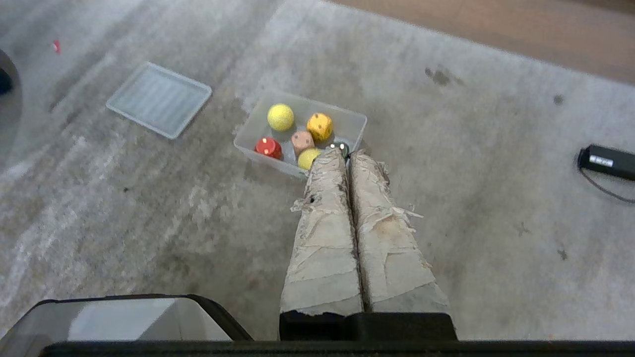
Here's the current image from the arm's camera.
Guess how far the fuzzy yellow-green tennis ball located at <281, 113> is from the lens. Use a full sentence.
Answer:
In camera coordinates, the fuzzy yellow-green tennis ball located at <281, 113> has a depth of 78.2 centimeters.
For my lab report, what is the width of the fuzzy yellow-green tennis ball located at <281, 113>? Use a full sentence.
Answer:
From the image, the width of the fuzzy yellow-green tennis ball located at <281, 113> is estimated at 6.5 centimeters.
